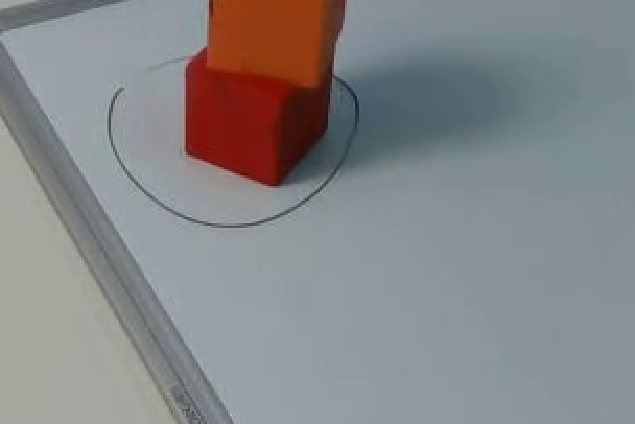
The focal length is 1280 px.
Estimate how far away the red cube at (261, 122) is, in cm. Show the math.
Physical size ≈ 6.8 cm
Opposite edges: (186, 108), (323, 134)
Size in the image = √((323 − 186)² + (134 − 108)²) = 139 px
Depth = focal length × physical size ÷ size in the image = 1280 × 6.8 ÷ 139 = 62.6 cm
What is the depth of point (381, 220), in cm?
57.8
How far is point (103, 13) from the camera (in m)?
0.69
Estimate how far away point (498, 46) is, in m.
0.67
